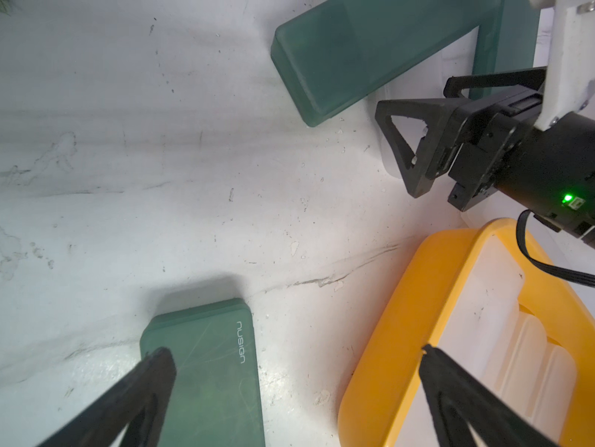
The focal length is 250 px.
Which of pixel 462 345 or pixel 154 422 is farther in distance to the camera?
pixel 462 345

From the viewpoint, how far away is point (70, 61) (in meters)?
0.157

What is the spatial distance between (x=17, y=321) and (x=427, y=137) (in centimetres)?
27.3

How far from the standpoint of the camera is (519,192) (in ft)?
0.515

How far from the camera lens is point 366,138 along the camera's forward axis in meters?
0.237

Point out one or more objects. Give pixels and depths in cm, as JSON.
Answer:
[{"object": "yellow storage box", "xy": [394, 308], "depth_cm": 22.7}]

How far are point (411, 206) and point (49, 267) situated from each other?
29.2 cm

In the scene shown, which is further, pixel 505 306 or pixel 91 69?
pixel 505 306

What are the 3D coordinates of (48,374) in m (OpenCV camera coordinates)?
(-0.152, 0.086, 0.156)

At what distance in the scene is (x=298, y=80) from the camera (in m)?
0.182

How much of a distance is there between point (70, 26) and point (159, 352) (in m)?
0.194

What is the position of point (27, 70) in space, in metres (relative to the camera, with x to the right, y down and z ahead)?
(-0.160, -0.085, 0.150)

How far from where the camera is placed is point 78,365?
0.162 metres

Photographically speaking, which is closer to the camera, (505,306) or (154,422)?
(154,422)

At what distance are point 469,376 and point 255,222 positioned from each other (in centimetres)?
15.7

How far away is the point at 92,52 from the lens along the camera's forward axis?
0.161 m

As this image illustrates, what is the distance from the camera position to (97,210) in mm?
163

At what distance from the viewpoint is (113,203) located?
167 millimetres
